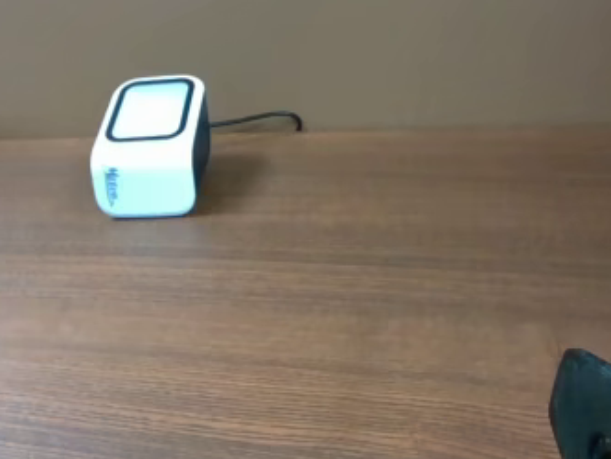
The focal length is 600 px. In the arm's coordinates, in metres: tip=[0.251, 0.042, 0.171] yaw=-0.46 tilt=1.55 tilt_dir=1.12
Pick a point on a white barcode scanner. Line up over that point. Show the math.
White barcode scanner: at (149, 152)
Going straight down, the gripper lands: below the image
Error right in the image: about -0.115 m
Error up in the image: about 0.378 m
Image right, in the arm's axes = (cos(yaw), sin(yaw)) = (cos(-0.46), sin(-0.46)) = (0.896, -0.444)
Image up, in the arm's axes = (-sin(yaw), cos(yaw)) = (0.444, 0.896)
Move = error right * image right + error up * image up = -0.115 * (0.896, -0.444) + 0.378 * (0.444, 0.896) = (0.065, 0.390) m
Goal = tip + move = (0.251, 0.042) + (0.065, 0.390) = (0.316, 0.432) m
Length of the move = sqrt(0.065^2 + 0.390^2) = 0.395 m
Already lined up (within 0.02 m)? 0.395 >= 0.02, so no
